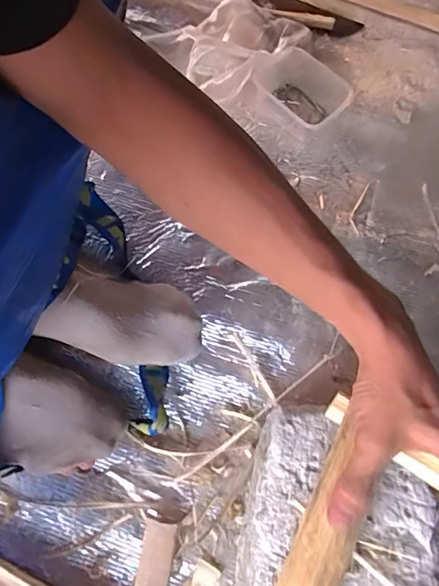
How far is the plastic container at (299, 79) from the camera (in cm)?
55.2
